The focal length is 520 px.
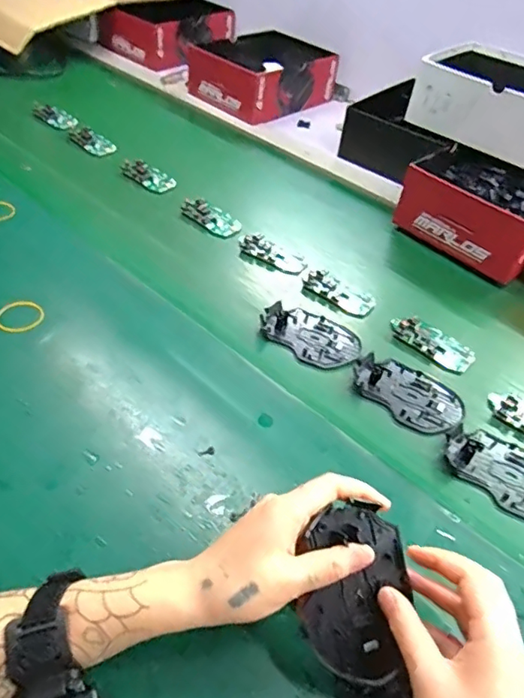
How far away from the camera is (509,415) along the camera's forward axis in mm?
527

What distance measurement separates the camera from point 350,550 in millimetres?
336

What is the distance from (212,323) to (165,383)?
0.329 ft

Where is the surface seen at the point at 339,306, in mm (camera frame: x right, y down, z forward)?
(95, -52, 634)

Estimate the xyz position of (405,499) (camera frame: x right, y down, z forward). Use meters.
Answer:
(0.127, 0.132, 0.455)

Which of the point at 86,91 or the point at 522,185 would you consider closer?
the point at 522,185

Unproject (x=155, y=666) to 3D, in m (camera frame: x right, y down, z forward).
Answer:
(-0.072, 0.217, 0.353)

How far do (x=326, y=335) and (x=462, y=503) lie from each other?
229 mm

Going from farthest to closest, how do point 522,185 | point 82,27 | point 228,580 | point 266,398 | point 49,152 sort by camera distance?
1. point 82,27
2. point 49,152
3. point 522,185
4. point 266,398
5. point 228,580

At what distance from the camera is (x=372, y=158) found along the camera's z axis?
2.907ft

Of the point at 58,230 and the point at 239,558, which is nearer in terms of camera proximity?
the point at 239,558

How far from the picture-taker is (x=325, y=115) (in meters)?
1.021

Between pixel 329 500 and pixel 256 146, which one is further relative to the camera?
pixel 256 146

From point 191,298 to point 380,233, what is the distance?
306mm

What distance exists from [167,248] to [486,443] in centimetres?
44.1

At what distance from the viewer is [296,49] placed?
3.601 ft

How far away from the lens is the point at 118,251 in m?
0.644

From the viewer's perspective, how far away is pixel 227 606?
1.052 feet

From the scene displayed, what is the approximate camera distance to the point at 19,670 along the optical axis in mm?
304

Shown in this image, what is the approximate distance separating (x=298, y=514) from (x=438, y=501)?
0.186 metres

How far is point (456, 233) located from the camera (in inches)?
27.19

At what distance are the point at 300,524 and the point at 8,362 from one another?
0.361 metres

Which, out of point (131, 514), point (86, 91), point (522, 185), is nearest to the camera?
point (131, 514)
